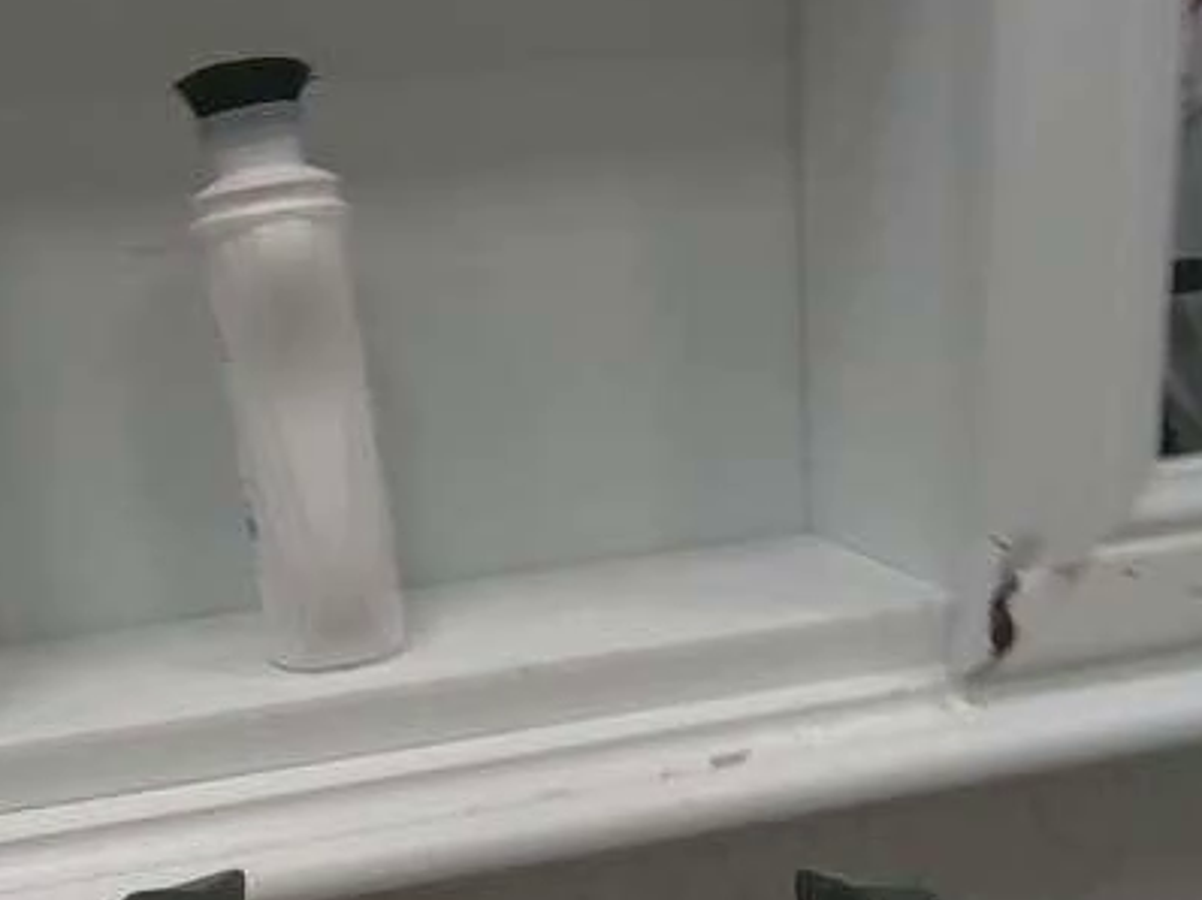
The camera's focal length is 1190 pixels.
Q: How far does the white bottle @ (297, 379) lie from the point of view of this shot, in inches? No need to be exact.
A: 11 inches
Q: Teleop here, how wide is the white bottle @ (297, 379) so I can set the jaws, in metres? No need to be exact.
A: 0.03 metres
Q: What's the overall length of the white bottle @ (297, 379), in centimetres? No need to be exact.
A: 15 centimetres
